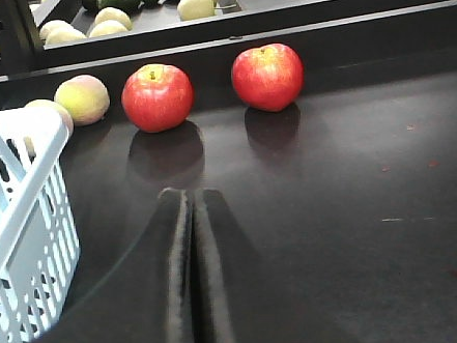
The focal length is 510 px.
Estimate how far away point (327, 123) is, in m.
0.657
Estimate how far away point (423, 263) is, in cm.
42.7
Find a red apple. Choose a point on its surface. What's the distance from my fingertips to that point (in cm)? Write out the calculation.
Where the fingertips would meet: at (189, 228), depth ≈ 12.0 cm
Red apple: at (266, 73), depth ≈ 67.0 cm
Ahead = object depth - fingertip depth = 67.0 - 12.0 = 55.0 cm
Right of the fingertips ≈ 10.2 cm
Down from the fingertips ≈ -6.6 cm
Distance = √(ahead² + right² + down²) = √(55.0² + 10.2² + (-6.6)²) = 56.3 cm
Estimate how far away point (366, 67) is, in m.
0.779
